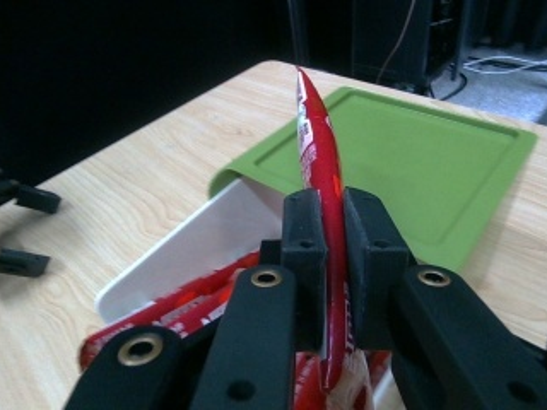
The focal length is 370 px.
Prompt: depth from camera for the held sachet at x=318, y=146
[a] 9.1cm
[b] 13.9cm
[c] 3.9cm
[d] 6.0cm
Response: [b]

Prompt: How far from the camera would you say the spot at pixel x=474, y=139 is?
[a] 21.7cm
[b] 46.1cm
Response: [a]

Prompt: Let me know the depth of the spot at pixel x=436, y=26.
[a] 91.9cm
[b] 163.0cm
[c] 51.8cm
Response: [b]

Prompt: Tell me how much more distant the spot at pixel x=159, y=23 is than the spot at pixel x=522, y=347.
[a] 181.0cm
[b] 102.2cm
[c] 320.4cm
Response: [b]

